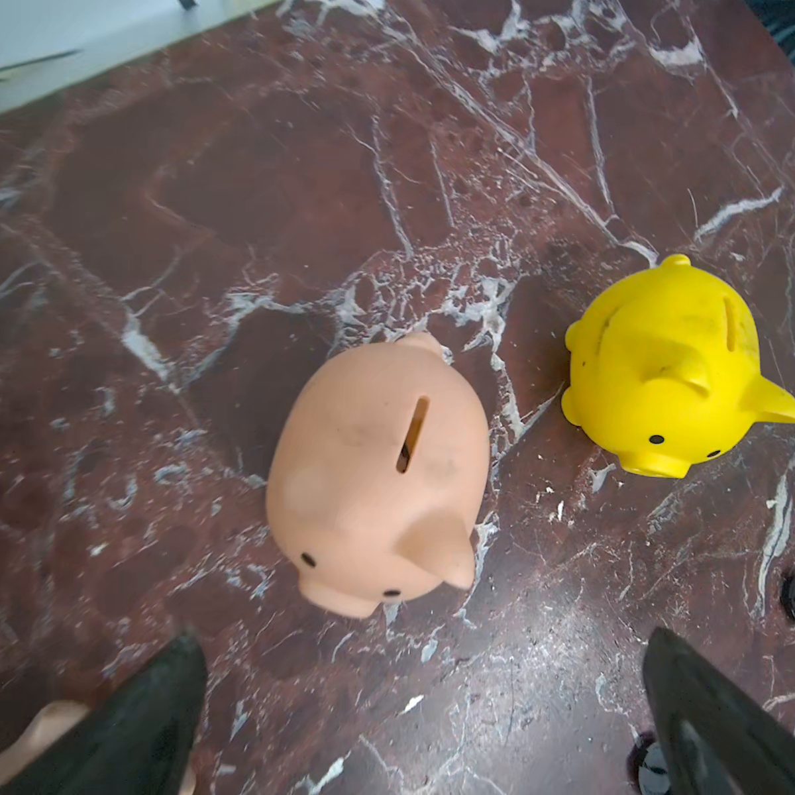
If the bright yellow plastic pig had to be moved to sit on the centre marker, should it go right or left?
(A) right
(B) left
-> B
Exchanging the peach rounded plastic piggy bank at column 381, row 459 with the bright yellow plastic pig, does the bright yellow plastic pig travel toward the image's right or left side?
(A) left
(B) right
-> A
